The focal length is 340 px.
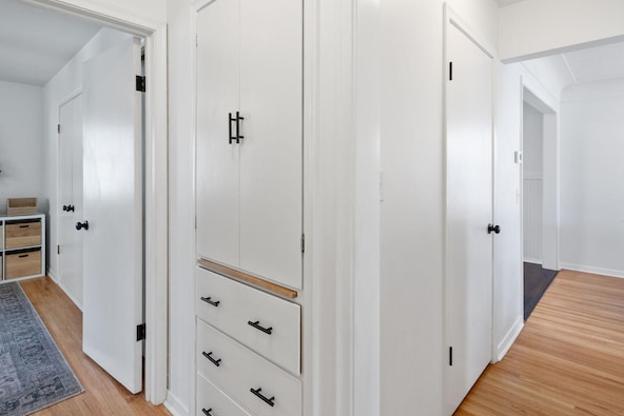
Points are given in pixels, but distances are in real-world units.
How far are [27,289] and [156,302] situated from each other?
311 cm

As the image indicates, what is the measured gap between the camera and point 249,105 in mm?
1324

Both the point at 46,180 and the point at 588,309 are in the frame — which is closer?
the point at 588,309

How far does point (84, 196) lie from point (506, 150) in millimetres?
3117

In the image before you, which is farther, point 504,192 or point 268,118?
point 504,192

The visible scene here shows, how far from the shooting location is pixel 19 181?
442 centimetres

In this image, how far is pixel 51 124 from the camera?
163 inches

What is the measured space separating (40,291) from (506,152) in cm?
487

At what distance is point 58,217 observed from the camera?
386 cm

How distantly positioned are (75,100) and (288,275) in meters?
3.47

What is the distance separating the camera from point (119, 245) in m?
2.04

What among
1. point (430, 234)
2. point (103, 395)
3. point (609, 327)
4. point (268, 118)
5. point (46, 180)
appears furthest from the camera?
point (46, 180)

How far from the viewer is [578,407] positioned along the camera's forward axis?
1.95 metres

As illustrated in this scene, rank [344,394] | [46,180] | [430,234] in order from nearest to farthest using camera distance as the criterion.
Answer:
[344,394], [430,234], [46,180]

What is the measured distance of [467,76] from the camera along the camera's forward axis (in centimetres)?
186

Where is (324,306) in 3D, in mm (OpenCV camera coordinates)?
(38, 313, 1063)

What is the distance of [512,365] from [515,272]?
755 mm

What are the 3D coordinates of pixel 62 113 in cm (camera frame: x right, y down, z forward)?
(-280, -107, 375)

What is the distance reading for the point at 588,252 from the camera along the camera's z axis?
4.68m

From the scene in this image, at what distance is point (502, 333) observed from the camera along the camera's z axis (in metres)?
2.52

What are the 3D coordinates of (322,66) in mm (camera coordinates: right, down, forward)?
(31, -439, 1041)

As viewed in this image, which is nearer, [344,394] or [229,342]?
[344,394]

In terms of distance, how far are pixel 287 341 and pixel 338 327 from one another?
25 centimetres
